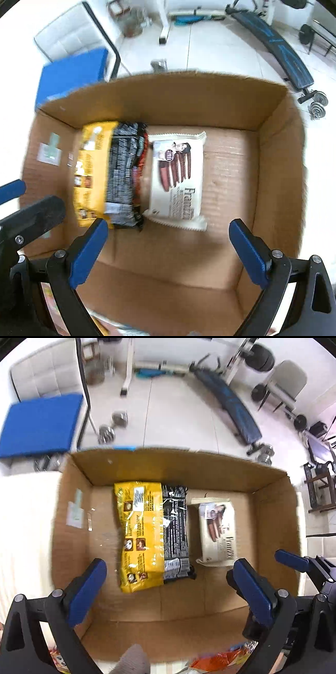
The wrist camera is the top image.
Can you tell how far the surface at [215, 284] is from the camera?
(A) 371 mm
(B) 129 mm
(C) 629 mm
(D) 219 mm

(D)

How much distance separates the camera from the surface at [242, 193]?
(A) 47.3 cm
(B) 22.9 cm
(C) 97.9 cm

(B)

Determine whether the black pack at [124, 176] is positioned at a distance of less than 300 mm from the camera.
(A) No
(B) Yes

(B)

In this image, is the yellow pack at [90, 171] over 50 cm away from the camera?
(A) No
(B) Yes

(A)

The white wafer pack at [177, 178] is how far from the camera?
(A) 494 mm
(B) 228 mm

(B)

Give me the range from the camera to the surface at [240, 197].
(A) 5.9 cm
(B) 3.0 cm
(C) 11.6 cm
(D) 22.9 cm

(D)

